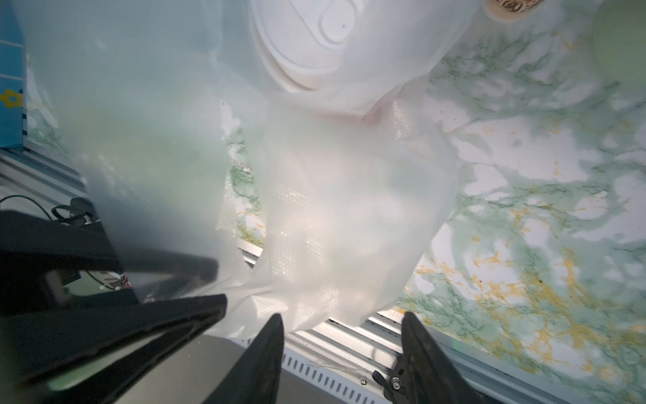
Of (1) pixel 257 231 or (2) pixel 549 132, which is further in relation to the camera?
(1) pixel 257 231

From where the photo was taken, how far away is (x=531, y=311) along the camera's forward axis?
0.916 ft

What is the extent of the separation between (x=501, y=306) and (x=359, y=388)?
22.8 cm

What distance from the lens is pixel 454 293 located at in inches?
11.57

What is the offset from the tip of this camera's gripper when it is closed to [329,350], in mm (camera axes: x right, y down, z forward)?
(-9, 163, 243)

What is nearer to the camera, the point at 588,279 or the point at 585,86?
the point at 585,86

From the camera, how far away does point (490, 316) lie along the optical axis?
29.0 centimetres

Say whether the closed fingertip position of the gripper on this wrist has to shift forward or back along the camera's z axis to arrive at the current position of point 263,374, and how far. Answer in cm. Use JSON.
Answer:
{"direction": "back", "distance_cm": 2.2}

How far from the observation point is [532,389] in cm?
29.2

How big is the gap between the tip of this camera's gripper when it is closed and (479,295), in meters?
0.27

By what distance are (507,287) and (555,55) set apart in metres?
0.25

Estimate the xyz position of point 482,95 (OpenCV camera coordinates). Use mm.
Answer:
(165, -108, 255)

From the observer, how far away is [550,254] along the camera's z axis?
266 millimetres

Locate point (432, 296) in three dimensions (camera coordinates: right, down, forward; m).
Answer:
(0.128, 0.123, 0.300)

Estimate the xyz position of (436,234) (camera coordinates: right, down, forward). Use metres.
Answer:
(0.128, 0.044, 0.286)

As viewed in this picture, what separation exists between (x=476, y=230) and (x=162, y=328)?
30.7 centimetres

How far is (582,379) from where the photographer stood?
27.9 cm

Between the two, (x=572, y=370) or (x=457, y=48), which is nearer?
(x=457, y=48)

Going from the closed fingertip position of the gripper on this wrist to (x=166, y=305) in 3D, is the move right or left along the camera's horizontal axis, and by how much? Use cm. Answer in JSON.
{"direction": "left", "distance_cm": 7.5}

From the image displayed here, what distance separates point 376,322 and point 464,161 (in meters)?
0.23

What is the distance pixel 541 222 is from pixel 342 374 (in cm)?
32.8

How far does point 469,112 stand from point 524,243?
16.0cm

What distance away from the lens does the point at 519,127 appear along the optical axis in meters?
0.25

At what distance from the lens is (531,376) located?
0.952ft

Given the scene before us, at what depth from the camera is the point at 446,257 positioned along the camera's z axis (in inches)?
11.38
